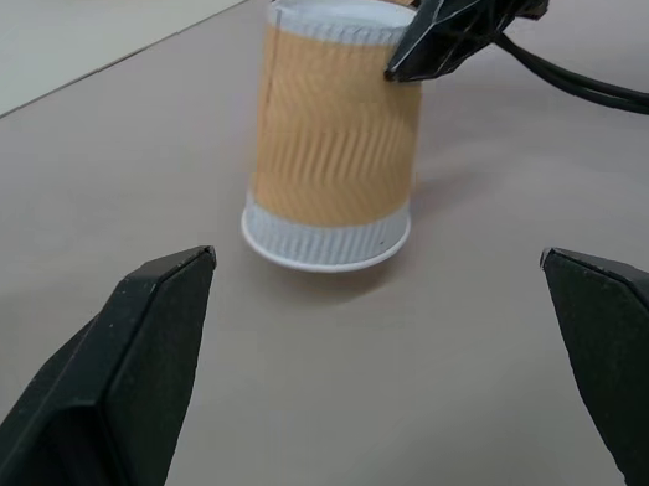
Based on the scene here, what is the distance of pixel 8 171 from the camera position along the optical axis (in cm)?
26.3

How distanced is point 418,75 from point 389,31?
0.052 ft

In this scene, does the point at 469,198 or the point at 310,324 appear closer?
the point at 310,324

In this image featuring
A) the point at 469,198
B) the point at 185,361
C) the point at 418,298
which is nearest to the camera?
the point at 185,361

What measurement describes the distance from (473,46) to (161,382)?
0.458 feet

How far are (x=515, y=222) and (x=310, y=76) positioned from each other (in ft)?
0.436

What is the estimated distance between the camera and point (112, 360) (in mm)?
63

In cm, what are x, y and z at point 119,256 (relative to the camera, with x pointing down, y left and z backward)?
(0.6, 9.1, -22.0)

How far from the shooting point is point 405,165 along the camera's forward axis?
17.9 cm

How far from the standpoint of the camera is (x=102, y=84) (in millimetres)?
333

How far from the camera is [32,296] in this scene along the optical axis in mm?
203

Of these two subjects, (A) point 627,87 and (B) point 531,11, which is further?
(A) point 627,87

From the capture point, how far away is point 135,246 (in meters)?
0.224

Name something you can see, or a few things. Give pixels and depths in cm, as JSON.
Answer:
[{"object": "held cup", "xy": [334, 145], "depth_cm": 16.5}]

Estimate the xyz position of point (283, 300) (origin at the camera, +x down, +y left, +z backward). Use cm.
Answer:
(2.4, 1.7, -20.3)

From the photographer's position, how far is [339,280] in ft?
0.691

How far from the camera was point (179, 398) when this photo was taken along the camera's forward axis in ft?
0.262

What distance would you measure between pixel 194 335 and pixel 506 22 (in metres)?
0.146
